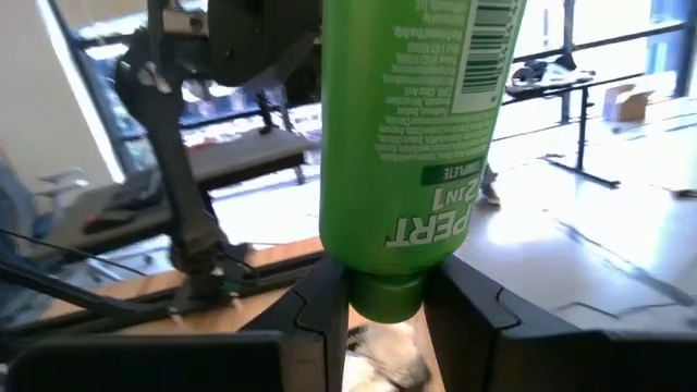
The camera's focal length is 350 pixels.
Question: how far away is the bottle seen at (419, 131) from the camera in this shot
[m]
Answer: 0.07

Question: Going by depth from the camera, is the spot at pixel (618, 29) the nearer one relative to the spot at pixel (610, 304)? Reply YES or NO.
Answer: NO.

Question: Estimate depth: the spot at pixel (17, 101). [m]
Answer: 2.74

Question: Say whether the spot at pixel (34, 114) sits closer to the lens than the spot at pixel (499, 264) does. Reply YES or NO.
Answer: NO.

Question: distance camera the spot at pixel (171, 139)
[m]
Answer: 0.52

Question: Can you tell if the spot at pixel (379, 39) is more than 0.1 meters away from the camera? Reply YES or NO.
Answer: NO.

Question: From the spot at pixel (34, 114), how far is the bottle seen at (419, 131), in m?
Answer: 3.82

